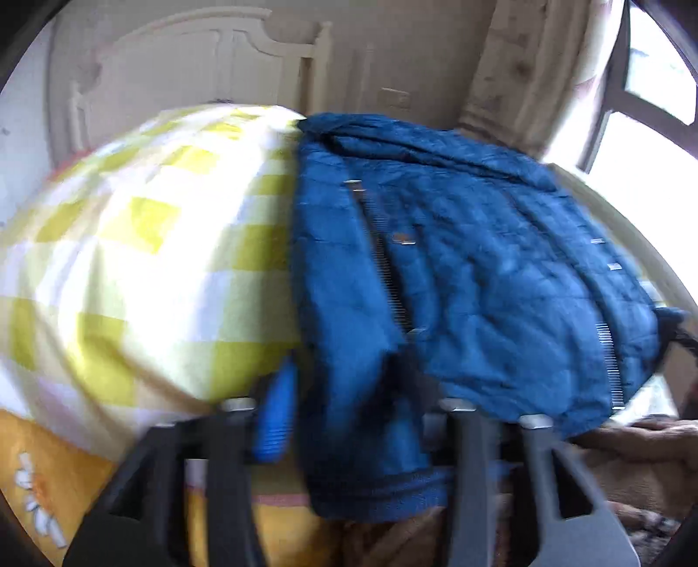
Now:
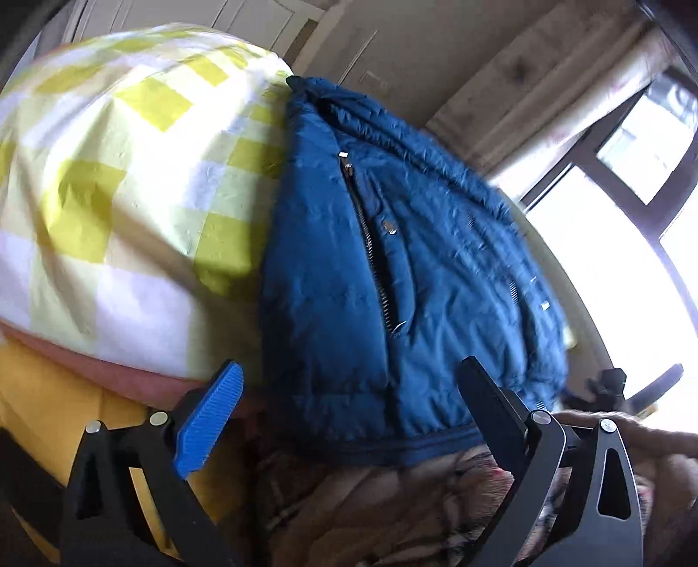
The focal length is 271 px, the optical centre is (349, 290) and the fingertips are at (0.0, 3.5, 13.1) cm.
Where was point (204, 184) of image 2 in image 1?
[208, 303]
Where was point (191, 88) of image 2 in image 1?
[178, 189]
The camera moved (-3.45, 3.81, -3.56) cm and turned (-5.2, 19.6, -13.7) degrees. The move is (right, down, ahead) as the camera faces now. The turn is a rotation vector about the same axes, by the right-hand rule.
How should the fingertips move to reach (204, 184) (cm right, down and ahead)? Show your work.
In image 1: (208, 303)
Lens distortion: significant, but it mostly cancels in the depth
Without the rotation = (208, 303) rotated by (5.2, -19.6, 13.7) degrees = (62, 221)
Disparity in x = 62 − 204 = -142 px
Pixels from centre = 62 − 349 = -287 px
Depth = (focal length × move right − pixels from centre × move ahead) ÷ disparity = (271 × (-3.45) − (-287) × (-3.56)) ÷ (-142) = (-934.95 − 1021.72) ÷ (-142) = -1956.67 ÷ (-142) = 13.8 cm
Right of the camera ≈ -8.8 cm
Down from the camera ≈ -6.4 cm
From the fingertips = (right, down, depth) − fingertips = (-8.8, -6.4, 13.8) − (0.0, 3.5, 13.1) = (-8.8, -9.9, 0.7) cm
Between the fingers? no
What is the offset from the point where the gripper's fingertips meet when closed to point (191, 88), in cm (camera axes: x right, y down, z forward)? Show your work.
In image 1: (178, 189)
Lens distortion: too large to triangulate
Depth by eye ≈ 15.7 cm
Right of the camera ≈ -14.0 cm
Down from the camera ≈ -17.9 cm
From the fingertips = (right, down, depth) − fingertips = (-14.0, -17.9, 15.7) − (0.0, 3.5, 13.1) = (-14.0, -21.4, 2.6) cm
Between the fingers? no
